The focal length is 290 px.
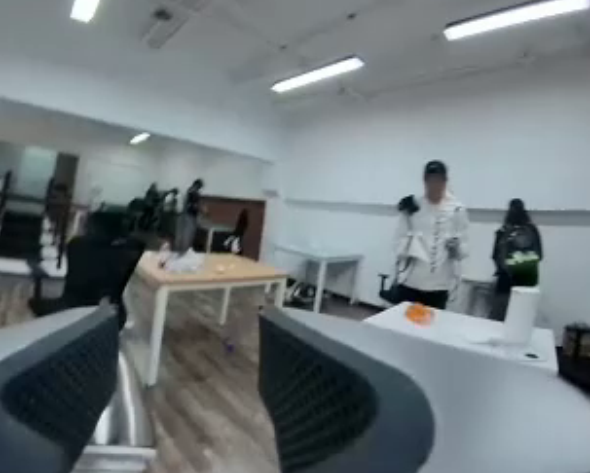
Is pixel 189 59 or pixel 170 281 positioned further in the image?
pixel 189 59

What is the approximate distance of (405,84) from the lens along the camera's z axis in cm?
393.9

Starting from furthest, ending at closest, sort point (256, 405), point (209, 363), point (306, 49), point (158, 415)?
point (306, 49)
point (209, 363)
point (256, 405)
point (158, 415)

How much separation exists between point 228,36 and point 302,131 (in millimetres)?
2306

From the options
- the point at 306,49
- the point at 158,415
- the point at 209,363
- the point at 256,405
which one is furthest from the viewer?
the point at 306,49

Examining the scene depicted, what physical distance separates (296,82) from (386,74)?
1.49 m

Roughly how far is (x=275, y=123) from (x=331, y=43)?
6.907 ft

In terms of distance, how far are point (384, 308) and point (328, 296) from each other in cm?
87.8

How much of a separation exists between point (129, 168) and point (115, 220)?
5749 millimetres

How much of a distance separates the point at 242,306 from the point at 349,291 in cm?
173.1

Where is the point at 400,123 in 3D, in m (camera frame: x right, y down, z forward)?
(1.550, -1.499, 4.117)

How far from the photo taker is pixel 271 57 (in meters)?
3.83

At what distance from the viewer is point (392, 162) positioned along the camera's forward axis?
4250 mm

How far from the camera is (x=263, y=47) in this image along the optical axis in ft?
11.74

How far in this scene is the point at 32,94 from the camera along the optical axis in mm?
2314

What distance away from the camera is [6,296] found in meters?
2.09

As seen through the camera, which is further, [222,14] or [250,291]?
[250,291]

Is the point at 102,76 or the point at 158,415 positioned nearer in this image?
the point at 158,415

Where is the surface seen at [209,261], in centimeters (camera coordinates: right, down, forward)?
(-73.2, 24.0, 256.1)

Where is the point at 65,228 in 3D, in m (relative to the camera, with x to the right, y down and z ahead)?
(-2.976, 0.036, 3.130)

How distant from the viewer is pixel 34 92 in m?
2.33

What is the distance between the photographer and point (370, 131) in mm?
4421

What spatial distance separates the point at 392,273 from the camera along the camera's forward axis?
436.0 centimetres
